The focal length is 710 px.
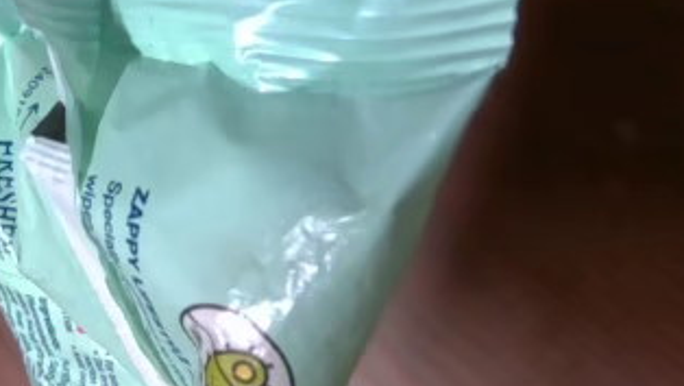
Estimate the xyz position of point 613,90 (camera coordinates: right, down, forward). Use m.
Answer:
(0.084, -0.032, 0.244)

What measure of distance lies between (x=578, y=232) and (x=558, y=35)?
0.064 metres

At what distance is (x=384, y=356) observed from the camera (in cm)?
25.5

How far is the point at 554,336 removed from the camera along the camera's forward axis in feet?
0.799

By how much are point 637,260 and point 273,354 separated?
197 millimetres

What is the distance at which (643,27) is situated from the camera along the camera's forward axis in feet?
0.798

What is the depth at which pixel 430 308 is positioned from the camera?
0.252 m

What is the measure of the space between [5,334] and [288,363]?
0.266 metres

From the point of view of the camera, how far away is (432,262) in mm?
253

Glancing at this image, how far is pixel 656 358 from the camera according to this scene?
237 mm

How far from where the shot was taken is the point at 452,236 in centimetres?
25.2

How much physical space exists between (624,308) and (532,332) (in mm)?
28

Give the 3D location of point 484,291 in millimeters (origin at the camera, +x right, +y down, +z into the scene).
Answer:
(47, 33, 249)

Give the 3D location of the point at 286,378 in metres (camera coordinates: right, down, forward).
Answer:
(-0.006, 0.018, 0.069)

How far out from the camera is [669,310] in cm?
23.7

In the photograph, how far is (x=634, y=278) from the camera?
24.0cm

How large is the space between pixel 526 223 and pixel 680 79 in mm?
63

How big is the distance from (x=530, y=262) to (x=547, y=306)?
15 mm
